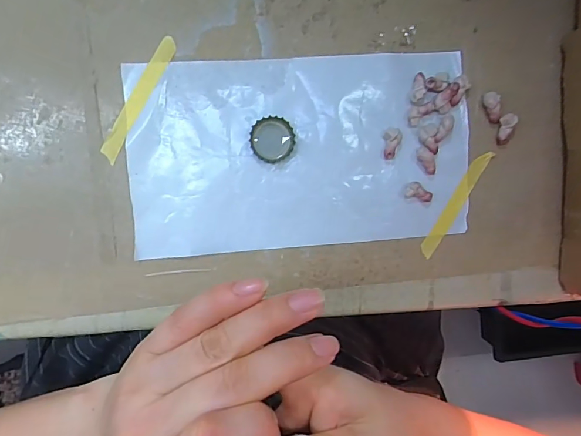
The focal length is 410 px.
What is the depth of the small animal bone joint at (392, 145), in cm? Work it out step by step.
Edge pixels: (391, 127), (391, 159)
Actual size ≈ 2.0 cm
Apparent size = 159 - 127 = 32 px
Depth = focal length × actual size / apparent size = 410 × 2.0 / 32 = 25.6 cm
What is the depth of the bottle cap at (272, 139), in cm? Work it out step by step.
Edge pixels: (271, 116), (271, 163)
Actual size ≈ 3.0 cm
Apparent size = 163 - 116 = 47 px
Depth = focal length × actual size / apparent size = 410 × 3.0 / 47 = 26.2 cm
